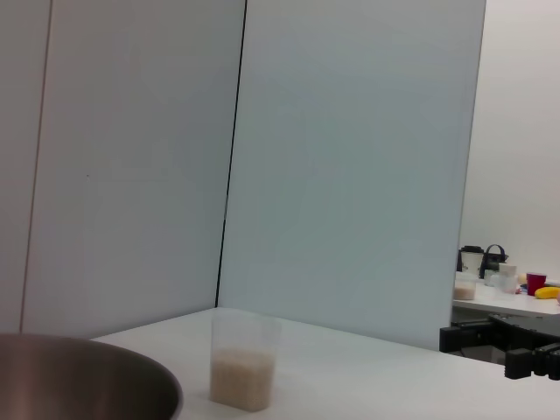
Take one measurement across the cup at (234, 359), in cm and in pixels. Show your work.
True size ≈ 6.1 cm
Edges: (211, 356), (275, 365)
Size in the image = √((275 - 211)² + (365 - 356)²) = 65 px
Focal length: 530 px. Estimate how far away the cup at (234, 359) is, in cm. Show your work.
Depth = focal length × true size / size in the image = 530 × 6.1 / 65 = 49.7 cm
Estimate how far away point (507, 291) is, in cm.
190.9
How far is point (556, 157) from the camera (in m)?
2.110
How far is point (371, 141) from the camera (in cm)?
84.1
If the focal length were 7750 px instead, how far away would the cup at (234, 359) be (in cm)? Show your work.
Depth = focal length × true size / size in the image = 7750 × 6.1 / 65 = 727.3 cm
